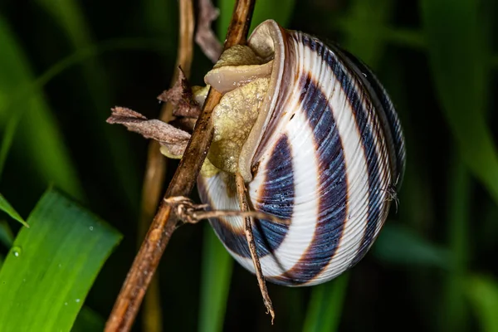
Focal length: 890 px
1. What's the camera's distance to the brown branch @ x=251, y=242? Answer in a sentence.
The brown branch @ x=251, y=242 lies at roughly 0.070 metres from the camera.
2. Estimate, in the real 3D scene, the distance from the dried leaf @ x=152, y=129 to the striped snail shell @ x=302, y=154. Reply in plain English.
Straight-line distance, the dried leaf @ x=152, y=129 to the striped snail shell @ x=302, y=154: 0.012 metres.
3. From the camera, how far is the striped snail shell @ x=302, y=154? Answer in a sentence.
The range from the camera to the striped snail shell @ x=302, y=154 is 0.069 metres.
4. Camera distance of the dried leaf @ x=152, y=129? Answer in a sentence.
Looking through the camera, the dried leaf @ x=152, y=129 is about 0.072 metres away.
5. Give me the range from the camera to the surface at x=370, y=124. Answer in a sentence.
By my estimate, the surface at x=370, y=124 is 0.070 metres from the camera.
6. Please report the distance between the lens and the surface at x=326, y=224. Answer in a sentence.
The distance from the camera to the surface at x=326, y=224 is 0.070 metres.
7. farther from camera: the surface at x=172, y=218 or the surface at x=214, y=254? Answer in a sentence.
Between the surface at x=214, y=254 and the surface at x=172, y=218, the one that lies farther from the camera is the surface at x=214, y=254.
